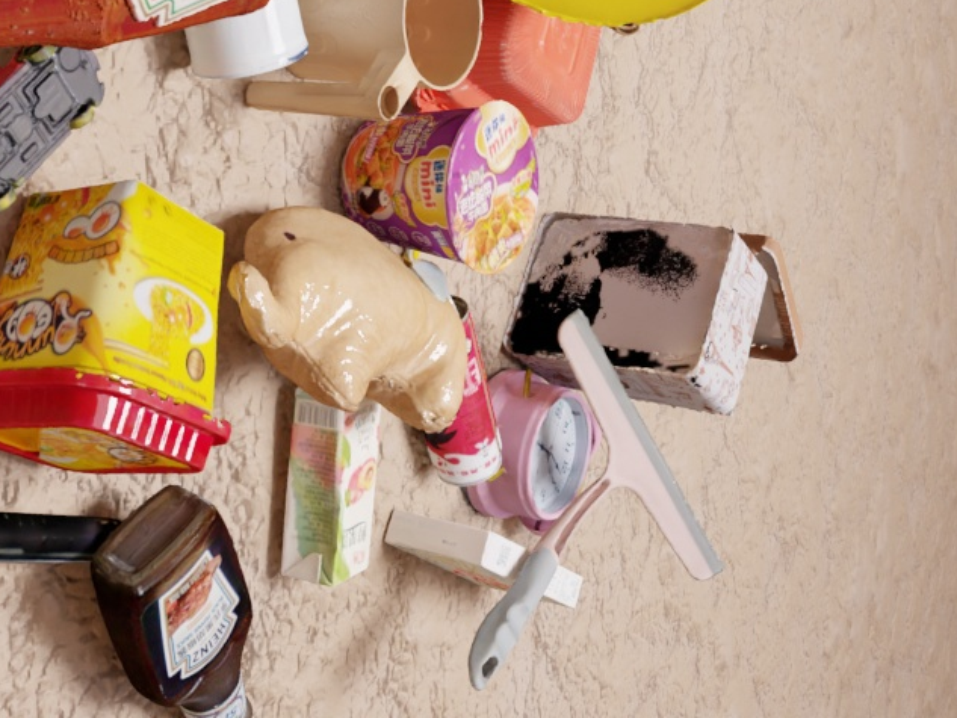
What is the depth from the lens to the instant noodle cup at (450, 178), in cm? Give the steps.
Edge pixels: (338, 188), (539, 188)
Physical size across the line of sight ≈ 13.2 cm
Size in the image = 539 − 338 = 201 px
Focal length ≈ 1390 px
Depth = focal length × physical size / size in the image = 1390 × 13.2 / 201 = 91.3 cm
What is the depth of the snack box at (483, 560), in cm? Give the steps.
Edge pixels: (386, 526), (580, 591)
Physical size across the line of sight ≈ 15.0 cm
Size in the image = √((580 − 386)² + (591 − 526)²) = 205 px
Depth = focal length × physical size / size in the image = 1390 × 15.0 / 205 = 101.7 cm
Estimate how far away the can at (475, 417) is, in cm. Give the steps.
Edge pixels: (453, 298), (494, 479)
Physical size across the line of sight ≈ 13.2 cm
Size in the image = √((494 − 453)² + (479 − 298)²) = 186 px
Depth = focal length × physical size / size in the image = 1390 × 13.2 / 186 = 98.6 cm
